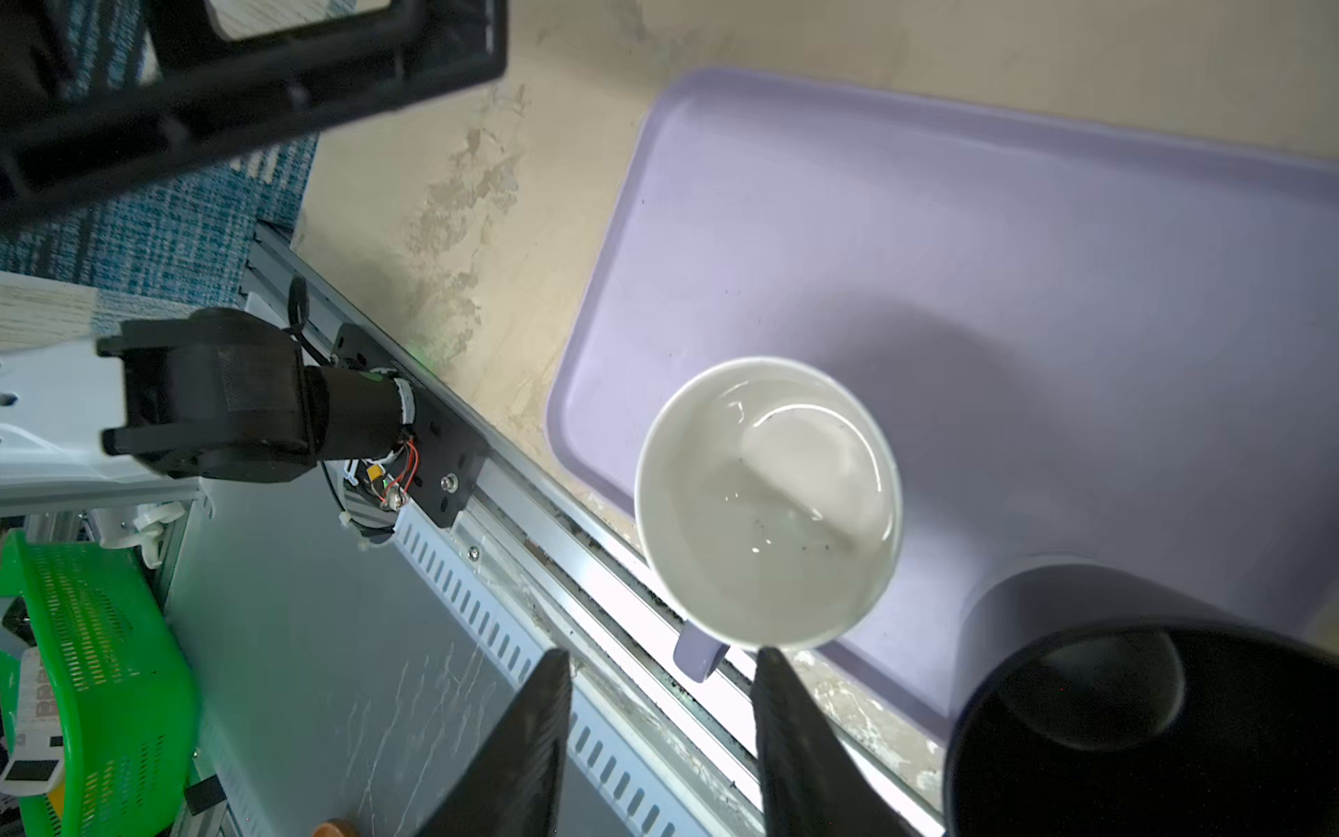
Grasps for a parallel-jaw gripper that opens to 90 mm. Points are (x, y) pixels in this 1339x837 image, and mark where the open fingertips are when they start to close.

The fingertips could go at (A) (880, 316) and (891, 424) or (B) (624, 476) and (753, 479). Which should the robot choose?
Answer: B

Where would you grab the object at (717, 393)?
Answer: [[752, 306], [770, 458]]

